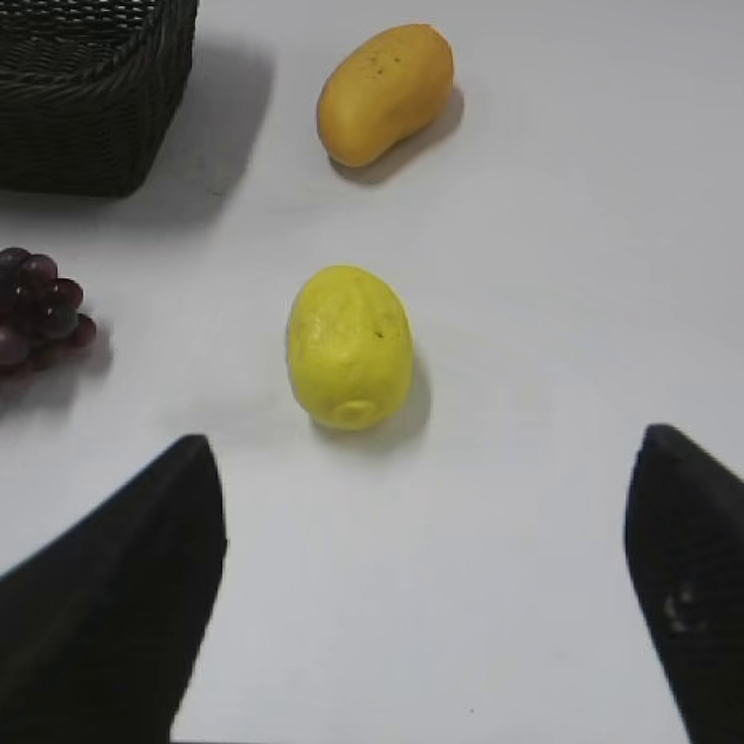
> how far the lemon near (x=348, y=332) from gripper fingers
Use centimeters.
22.8 centimeters away.
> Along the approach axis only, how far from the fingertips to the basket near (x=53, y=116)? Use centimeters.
Approx. 32.1 centimeters.
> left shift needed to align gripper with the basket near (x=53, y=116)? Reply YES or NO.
YES
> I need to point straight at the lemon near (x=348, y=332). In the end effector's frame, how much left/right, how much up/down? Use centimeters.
You'd move 3.3 centimeters left and 7.0 centimeters down.
